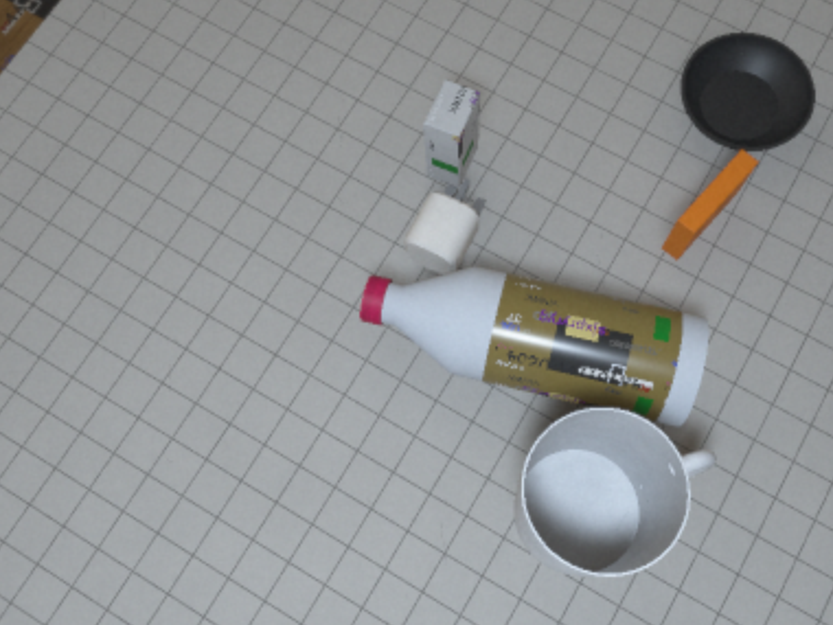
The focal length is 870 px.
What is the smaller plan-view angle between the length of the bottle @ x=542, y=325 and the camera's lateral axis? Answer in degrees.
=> 14°
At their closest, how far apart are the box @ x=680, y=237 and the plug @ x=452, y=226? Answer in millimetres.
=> 122 millimetres
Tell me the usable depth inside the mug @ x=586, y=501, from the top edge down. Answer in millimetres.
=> 106 millimetres
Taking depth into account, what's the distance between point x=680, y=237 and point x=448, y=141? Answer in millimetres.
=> 161 millimetres
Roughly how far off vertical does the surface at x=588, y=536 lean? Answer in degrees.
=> 90°
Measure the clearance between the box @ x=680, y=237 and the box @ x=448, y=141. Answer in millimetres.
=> 143 millimetres
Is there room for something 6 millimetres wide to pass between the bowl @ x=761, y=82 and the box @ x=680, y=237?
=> Yes
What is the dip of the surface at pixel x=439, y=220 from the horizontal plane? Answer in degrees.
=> 2°
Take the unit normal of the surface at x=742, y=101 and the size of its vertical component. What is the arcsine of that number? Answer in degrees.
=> 90°
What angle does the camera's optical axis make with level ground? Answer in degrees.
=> 71°
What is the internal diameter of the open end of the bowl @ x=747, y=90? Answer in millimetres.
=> 85 millimetres
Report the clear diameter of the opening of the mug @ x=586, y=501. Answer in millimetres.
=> 82 millimetres
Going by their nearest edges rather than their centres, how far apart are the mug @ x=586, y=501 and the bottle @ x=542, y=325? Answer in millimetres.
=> 20 millimetres
